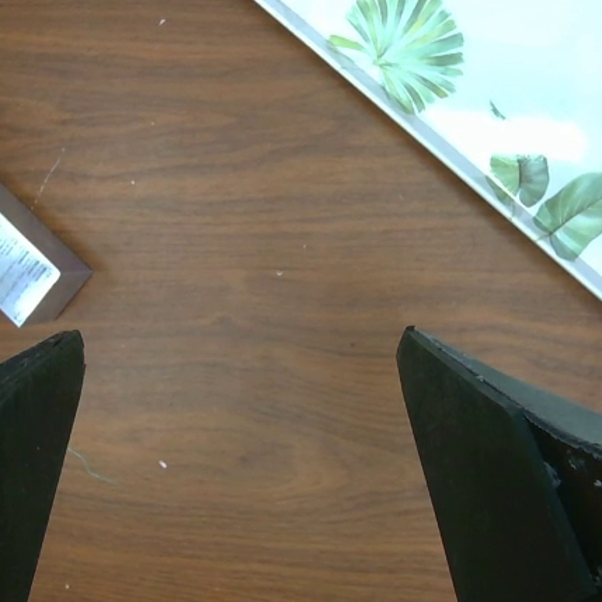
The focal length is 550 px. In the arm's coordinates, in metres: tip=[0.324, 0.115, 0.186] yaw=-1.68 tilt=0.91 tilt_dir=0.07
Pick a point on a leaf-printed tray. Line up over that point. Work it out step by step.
Leaf-printed tray: pixel (514, 84)
Spot straight below the gripper: (311, 308)
Offset right in the image ≈ 0.108 m
Offset up in the image ≈ 0.117 m
Image right, in the arm's axes = (cos(yaw), sin(yaw)) = (cos(-1.68), sin(-1.68)) = (-0.109, -0.994)
Image up, in the arm's axes = (-sin(yaw), cos(yaw)) = (0.994, -0.109)
Move = offset right * image right + offset up * image up = 0.108 * (-0.109, -0.994) + 0.117 * (0.994, -0.109) = (0.105, -0.120) m
New position = tip + move = (0.324, 0.115) + (0.105, -0.120) = (0.429, -0.005) m
Length of the move = sqrt(0.105^2 + (-0.120)^2) = 0.159 m
Lined up already (within 0.02 m)? 0.159 >= 0.02, so no
